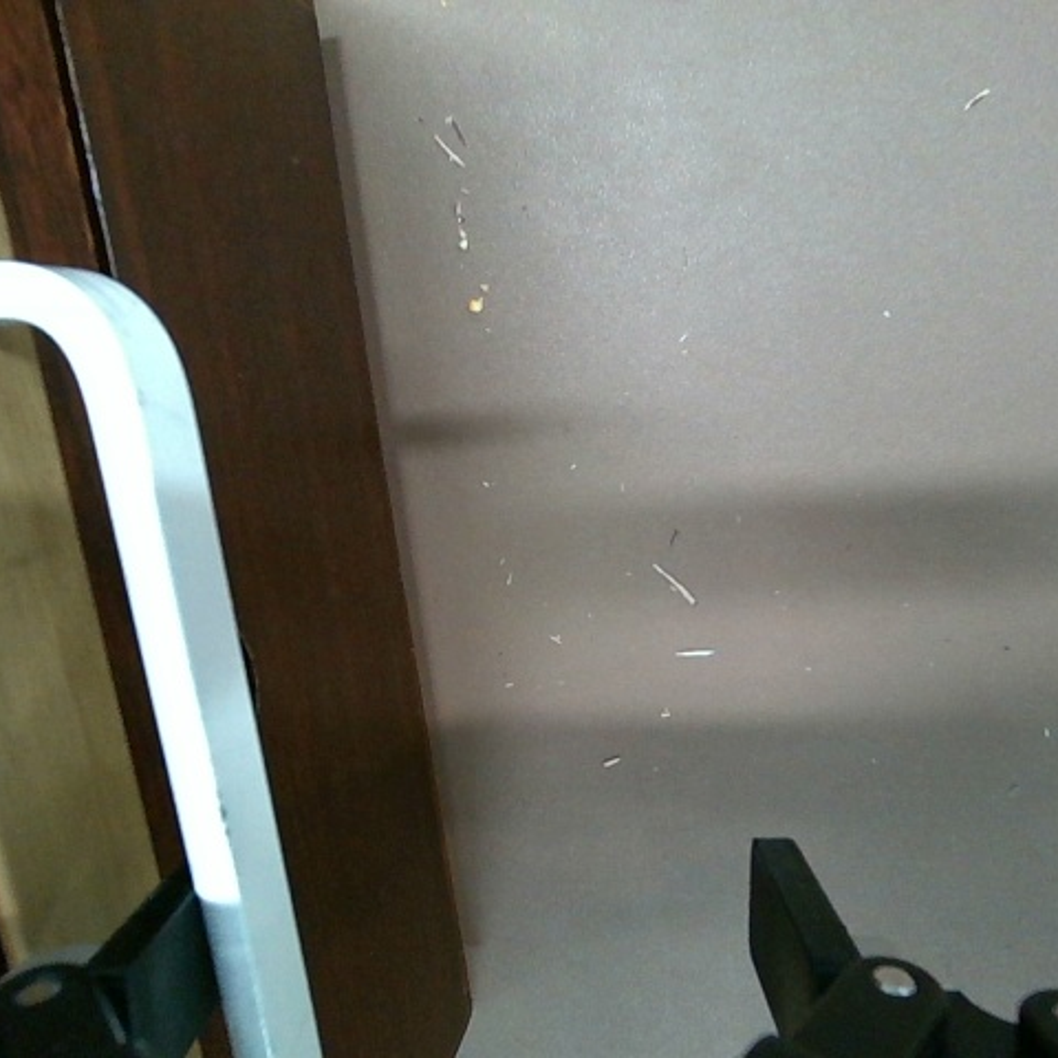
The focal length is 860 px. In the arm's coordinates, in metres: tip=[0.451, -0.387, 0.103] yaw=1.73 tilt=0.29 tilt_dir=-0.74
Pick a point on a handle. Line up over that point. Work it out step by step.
Handle: at (175, 640)
Where the gripper would land: (601, 642)
Error right in the image ~ -0.033 m
Error up in the image ~ 0.059 m
Image right, in the arm's axes = (cos(yaw), sin(yaw)) = (cos(1.73), sin(1.73)) = (-0.159, 0.987)
Image up, in the arm's axes = (-sin(yaw), cos(yaw)) = (-0.987, -0.159)
Move = error right * image right + error up * image up = -0.033 * (-0.159, 0.987) + 0.059 * (-0.987, -0.159) = (-0.053, -0.042) m
Target = tip + move = (0.451, -0.387) + (-0.053, -0.042) = (0.398, -0.429) m
Length of the move = sqrt((-0.053)**2 + (-0.042)**2) = 0.068 m
Lined up to begin with (within 0.02 m)? 0.068 >= 0.02, so no
